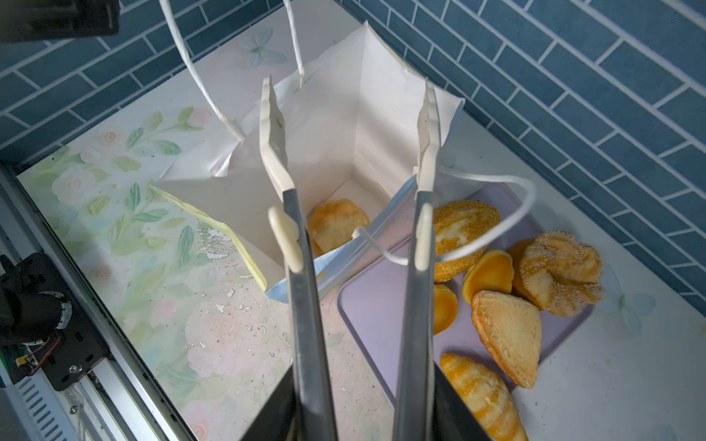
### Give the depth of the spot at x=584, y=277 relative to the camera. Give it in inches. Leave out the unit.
14.7

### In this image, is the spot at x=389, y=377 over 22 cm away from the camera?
yes

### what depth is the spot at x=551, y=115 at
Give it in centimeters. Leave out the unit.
42.5

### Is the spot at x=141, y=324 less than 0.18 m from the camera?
no

